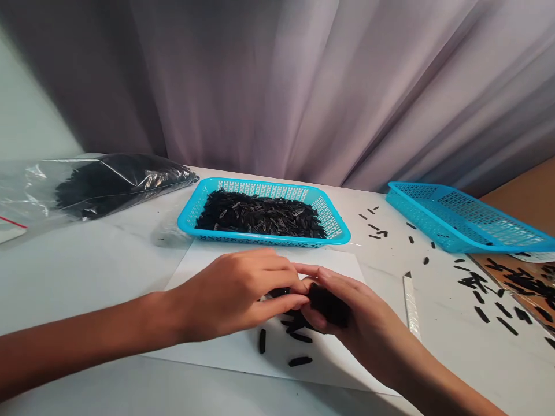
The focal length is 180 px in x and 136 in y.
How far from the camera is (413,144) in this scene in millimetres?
456

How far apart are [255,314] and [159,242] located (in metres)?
0.228

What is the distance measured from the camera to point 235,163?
1.832 ft

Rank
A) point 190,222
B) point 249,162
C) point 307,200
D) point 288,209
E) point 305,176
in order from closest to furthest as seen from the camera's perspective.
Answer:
point 190,222 → point 288,209 → point 307,200 → point 249,162 → point 305,176

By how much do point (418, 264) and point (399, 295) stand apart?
0.356 ft

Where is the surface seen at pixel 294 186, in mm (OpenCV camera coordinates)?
(40, -69, 437)

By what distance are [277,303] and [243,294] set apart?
4.8 cm

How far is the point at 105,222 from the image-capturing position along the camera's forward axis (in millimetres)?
295

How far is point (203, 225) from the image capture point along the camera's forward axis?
298 mm

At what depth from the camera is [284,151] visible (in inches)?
19.43

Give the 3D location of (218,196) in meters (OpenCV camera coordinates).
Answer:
(-0.130, -0.034, 0.383)

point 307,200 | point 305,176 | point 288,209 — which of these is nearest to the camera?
point 288,209

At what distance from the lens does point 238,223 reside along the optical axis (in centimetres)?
30.2

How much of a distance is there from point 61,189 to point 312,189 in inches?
20.32

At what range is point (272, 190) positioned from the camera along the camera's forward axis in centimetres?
42.8

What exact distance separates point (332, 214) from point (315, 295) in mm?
207

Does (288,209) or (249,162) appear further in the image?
(249,162)

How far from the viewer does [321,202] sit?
1.357ft

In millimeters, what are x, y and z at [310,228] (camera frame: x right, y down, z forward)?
(62, 51, 358)

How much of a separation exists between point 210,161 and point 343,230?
0.491 meters

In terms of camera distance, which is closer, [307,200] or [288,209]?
[288,209]

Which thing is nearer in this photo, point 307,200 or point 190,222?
point 190,222

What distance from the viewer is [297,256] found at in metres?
0.329
